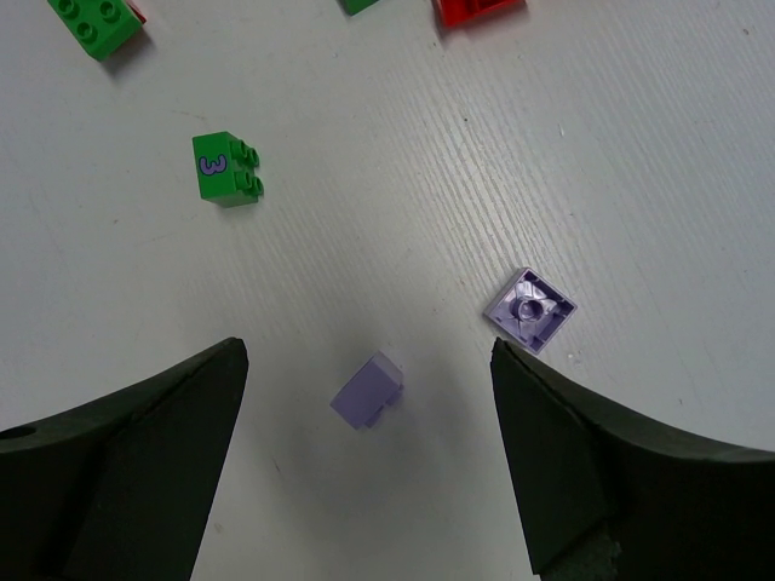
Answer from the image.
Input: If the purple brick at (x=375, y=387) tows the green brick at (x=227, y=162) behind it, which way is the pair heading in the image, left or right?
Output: right
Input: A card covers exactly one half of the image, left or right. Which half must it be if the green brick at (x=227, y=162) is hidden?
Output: left
